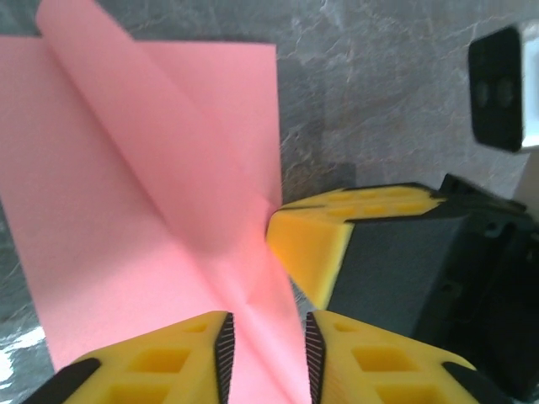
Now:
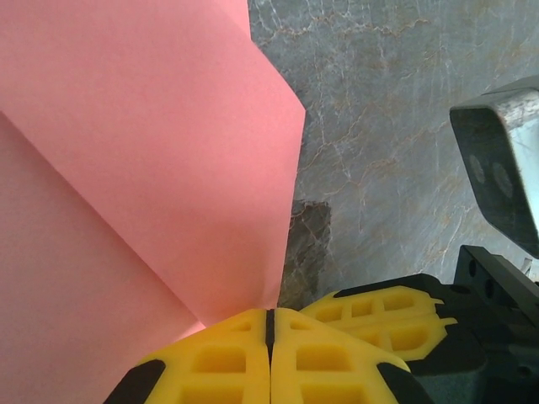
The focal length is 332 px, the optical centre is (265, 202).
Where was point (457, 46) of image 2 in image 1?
[451, 160]
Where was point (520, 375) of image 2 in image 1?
moved
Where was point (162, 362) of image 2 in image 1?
on the gripper
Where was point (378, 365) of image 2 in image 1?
on the gripper
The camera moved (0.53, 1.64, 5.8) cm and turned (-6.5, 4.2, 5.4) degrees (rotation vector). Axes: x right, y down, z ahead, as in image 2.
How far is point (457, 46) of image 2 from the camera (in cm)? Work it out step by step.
Match in image 1: (451, 160)
Lens distortion: small
With the camera's turn undone = (451, 160) rotated by (6.5, -4.2, -5.4) degrees = (418, 107)
Parallax in y = 107 - 46 = 61 px
Pixels from centre = 107 - 202 = -95 px
Depth = (focal length * move down - pixels from centre * move ahead) / parallax = (332 * 1.64 - (-95) * 5.8) / 61 = (544.48 - (-551)) / 61 = 1095.48 / 61 = 18.0 cm
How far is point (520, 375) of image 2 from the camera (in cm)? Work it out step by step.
Match in image 1: it moved, so can't triangulate
Depth: about 7.9 cm
